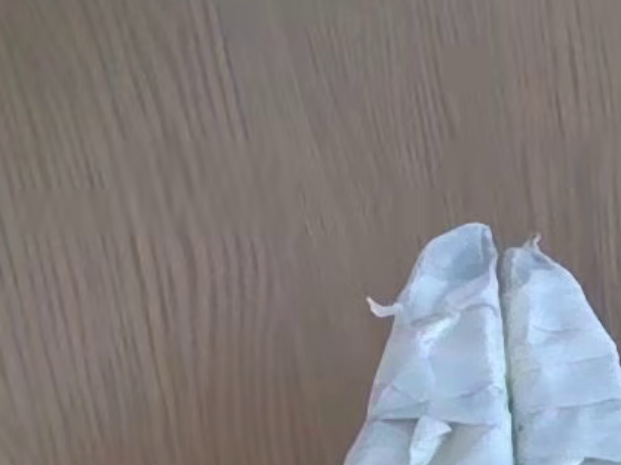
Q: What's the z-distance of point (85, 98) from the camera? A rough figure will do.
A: 412 millimeters
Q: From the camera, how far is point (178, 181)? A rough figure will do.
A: 431 millimeters
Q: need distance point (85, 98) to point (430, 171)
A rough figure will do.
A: 164 millimeters
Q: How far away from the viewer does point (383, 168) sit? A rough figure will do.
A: 462 millimeters
